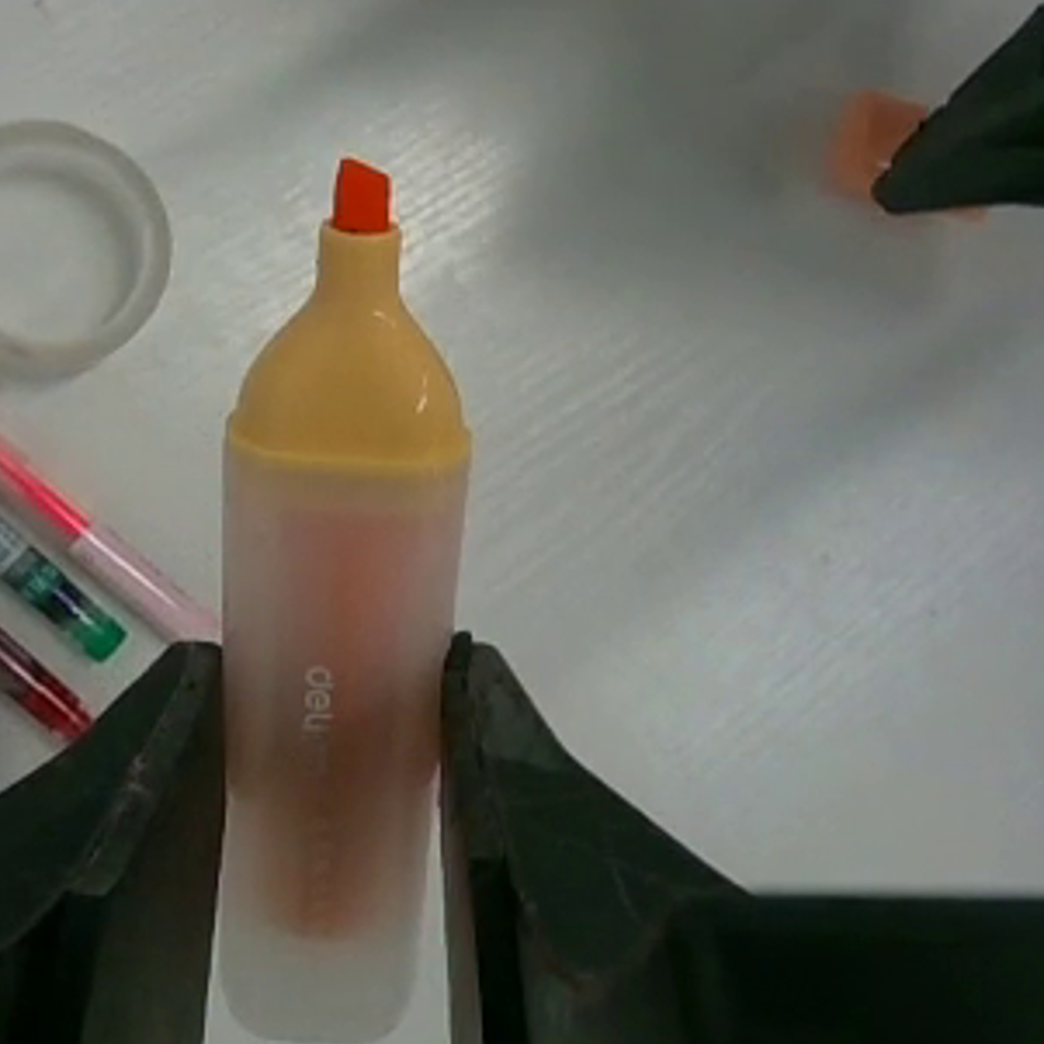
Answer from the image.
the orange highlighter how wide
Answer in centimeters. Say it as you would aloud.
two centimetres
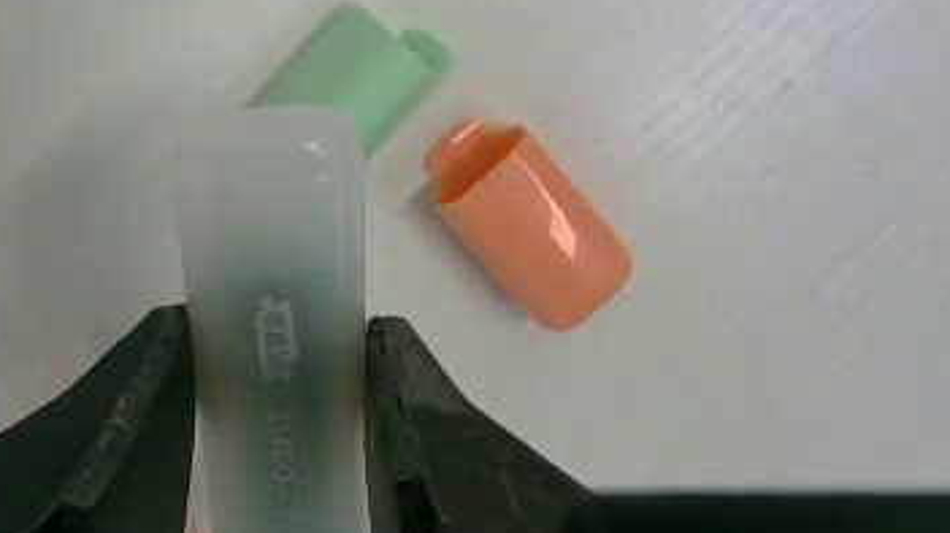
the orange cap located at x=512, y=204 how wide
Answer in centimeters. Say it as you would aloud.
two centimetres
